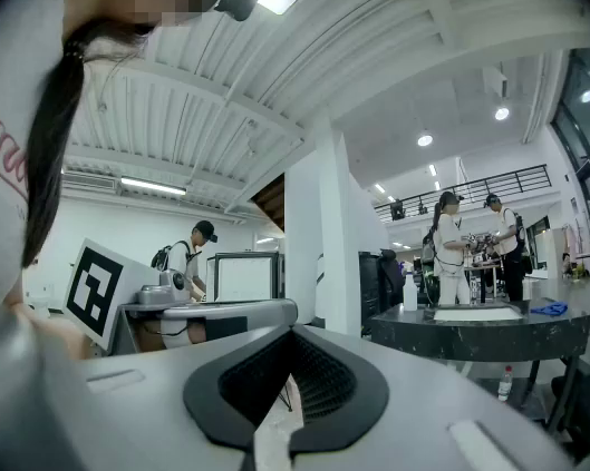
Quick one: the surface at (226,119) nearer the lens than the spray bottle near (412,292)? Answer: nope
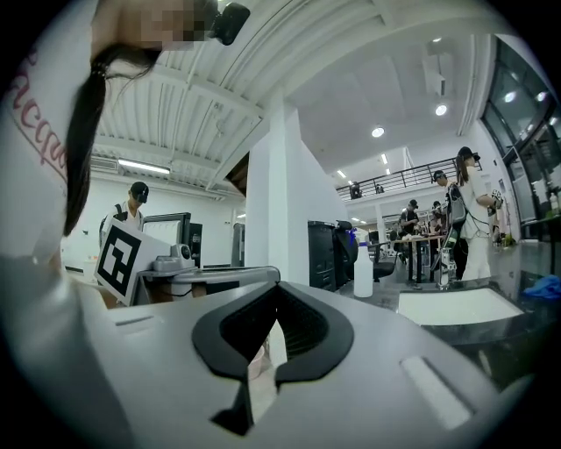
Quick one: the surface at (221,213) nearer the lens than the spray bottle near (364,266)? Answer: nope
